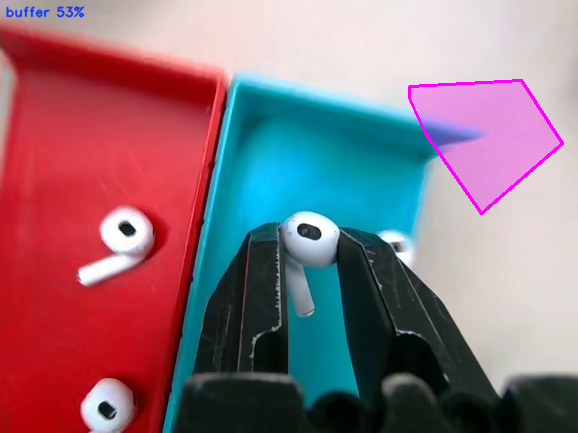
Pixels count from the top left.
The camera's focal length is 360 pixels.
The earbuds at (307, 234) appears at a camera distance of 93 mm.
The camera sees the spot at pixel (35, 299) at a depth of 118 mm.
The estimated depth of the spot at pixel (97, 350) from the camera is 120 mm.
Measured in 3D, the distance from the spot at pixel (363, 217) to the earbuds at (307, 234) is 36 mm.
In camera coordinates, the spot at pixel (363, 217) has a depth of 121 mm.
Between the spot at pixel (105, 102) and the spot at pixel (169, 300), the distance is 69 mm.
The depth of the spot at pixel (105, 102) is 116 mm.
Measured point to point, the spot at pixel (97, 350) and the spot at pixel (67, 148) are 68 mm apart.
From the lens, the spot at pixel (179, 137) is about 119 mm away.
